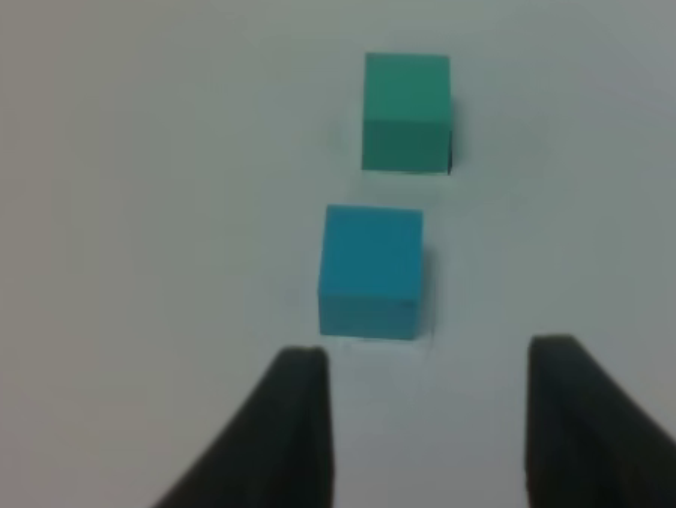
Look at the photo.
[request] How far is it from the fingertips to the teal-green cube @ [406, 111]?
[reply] The gap is 29.8 cm.
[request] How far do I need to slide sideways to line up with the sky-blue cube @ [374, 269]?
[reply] 0.2 cm left, roughly.
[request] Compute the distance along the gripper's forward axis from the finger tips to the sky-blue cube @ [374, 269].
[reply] Something like 22.0 cm.
